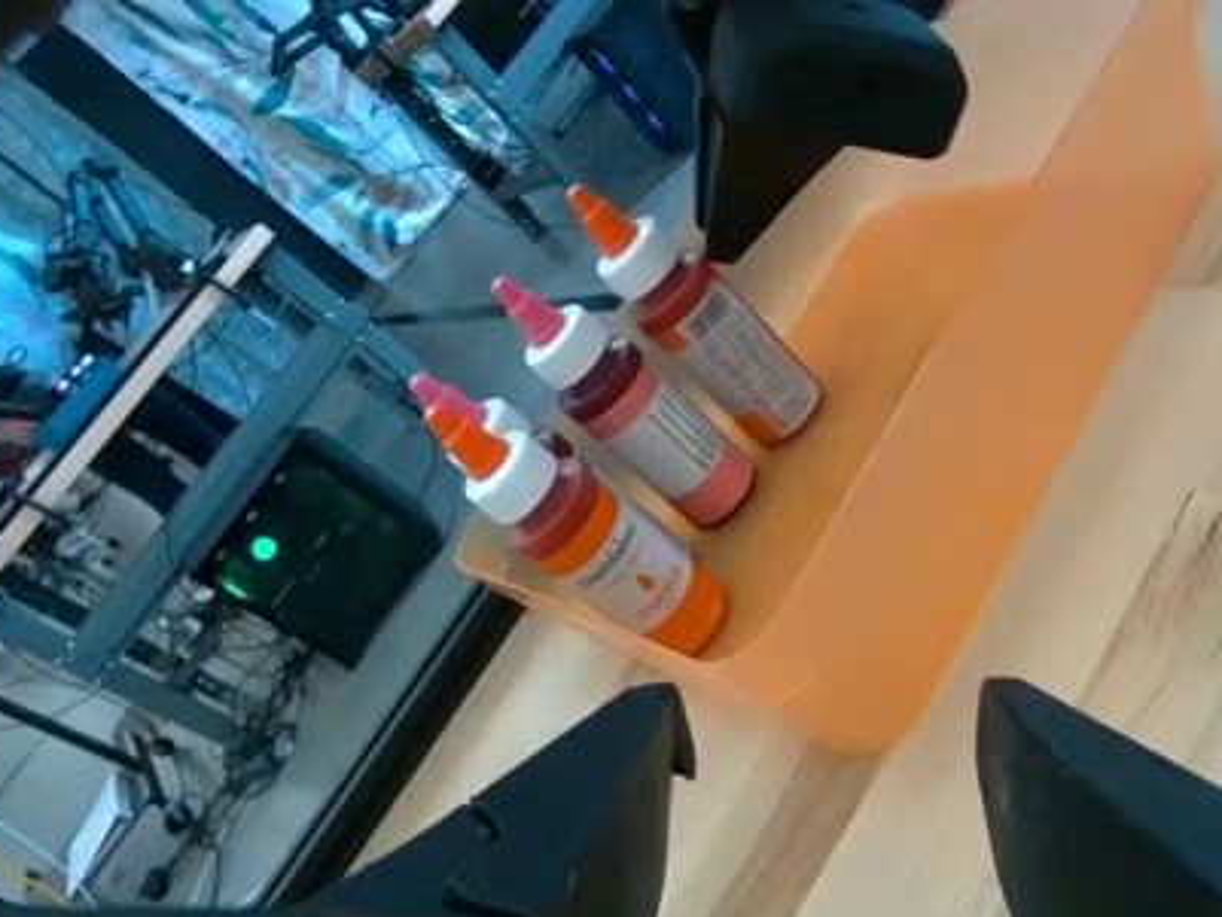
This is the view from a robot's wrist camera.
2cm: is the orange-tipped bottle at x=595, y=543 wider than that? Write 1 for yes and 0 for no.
1
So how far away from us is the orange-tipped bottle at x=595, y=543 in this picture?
30.9cm
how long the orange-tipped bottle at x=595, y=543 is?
11.9cm
